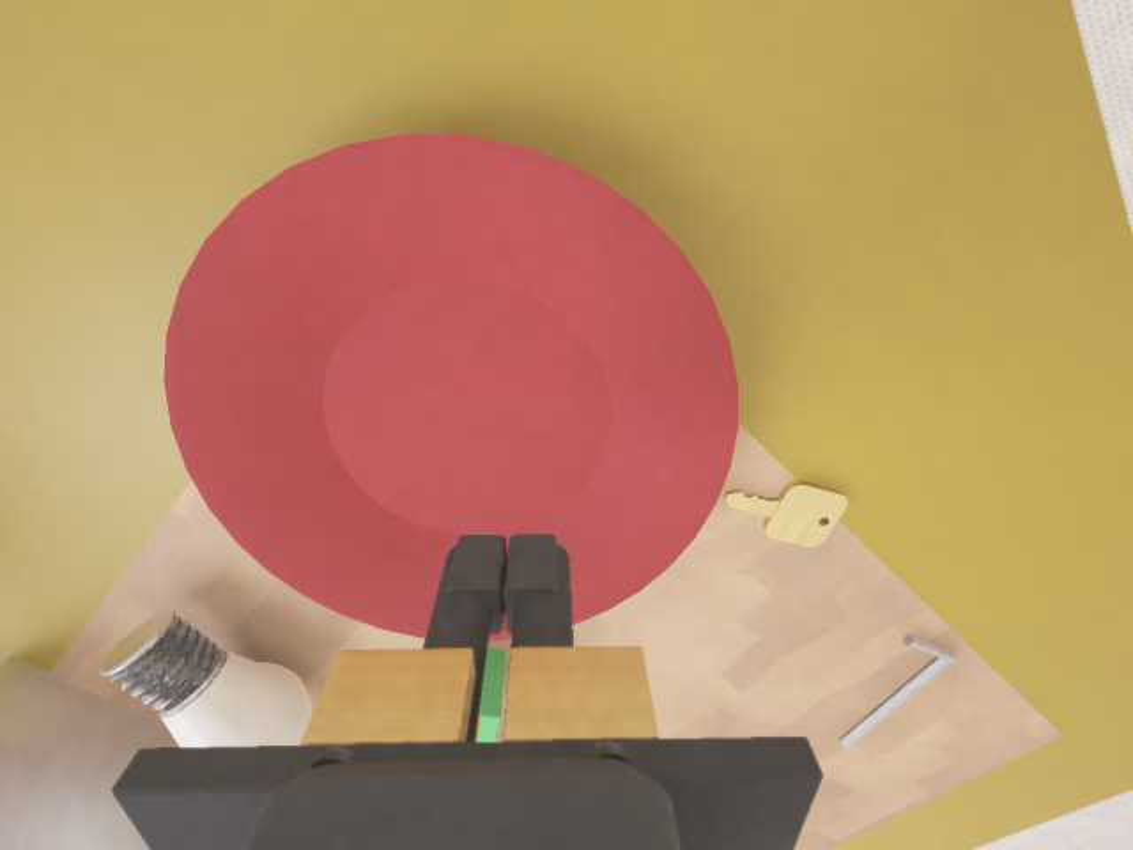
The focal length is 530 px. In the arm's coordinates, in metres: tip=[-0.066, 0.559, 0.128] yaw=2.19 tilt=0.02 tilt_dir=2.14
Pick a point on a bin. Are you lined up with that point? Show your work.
Bin: at (64, 764)
Spot straight below the gripper: (518, 440)
Gap right in the image ≈ -0.177 m
Gap up in the image ≈ -0.129 m
Image right, in the arm's axes = (cos(yaw), sin(yaw)) = (cos(2.19), sin(2.19)) = (-0.580, 0.814)
Image up, in the arm's axes = (-sin(yaw), cos(yaw)) = (-0.814, -0.580)
Move = gap right × image right + gap up × image up = -0.177 × (-0.580, 0.814) + (-0.129) × (-0.814, -0.580) = (0.208, -0.069) m
New position = tip + move = (-0.066, 0.559) + (0.208, -0.069) = (0.142, 0.490) m
Distance to move = √(0.208² + (-0.069)²) = 0.219 m
Lined up (within 0.02 m)? 0.219 ≥ 0.02, so no
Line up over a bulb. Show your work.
Bulb: at (208, 687)
Spot straight below the gripper: (518, 440)
Gap right in the image ≈ -0.109 m
Gap up in the image ≈ -0.084 m
Image right, in the arm's axes = (cos(yaw), sin(yaw)) = (cos(2.19), sin(2.19)) = (-0.580, 0.814)
Image up, in the arm's axes = (-sin(yaw), cos(yaw)) = (-0.814, -0.580)
Move = gap right × image right + gap up × image up = -0.109 × (-0.580, 0.814) + (-0.084) × (-0.814, -0.580) = (0.132, -0.040) m
New position = tip + move = (-0.066, 0.559) + (0.132, -0.040) = (0.066, 0.519) m
Distance to move = √(0.132² + (-0.040)²) = 0.138 m
Lined up to begin with (within 0.02 m)? 0.138 ≥ 0.02, so no
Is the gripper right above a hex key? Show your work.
Hex key: at (903, 691)
Spot straight below the gripper: (518, 440)
Gap right in the image ≈ 0.172 m
Gap up in the image ≈ -0.134 m
Image right, in the arm's axes = (cos(yaw), sin(yaw)) = (cos(2.19), sin(2.19)) = (-0.580, 0.814)
Image up, in the arm's axes = (-sin(yaw), cos(yaw)) = (-0.814, -0.580)
Move = gap right × image right + gap up × image up = 0.172 × (-0.580, 0.814) + (-0.134) × (-0.814, -0.580) = (0.009, 0.218) m
New position = tip + move = (-0.066, 0.559) + (0.009, 0.218) = (-0.057, 0.777) m
Distance to move = √(0.009² + 0.218²) = 0.218 m
Lined up (within 0.02 m)? 0.218 ≥ 0.02, so no
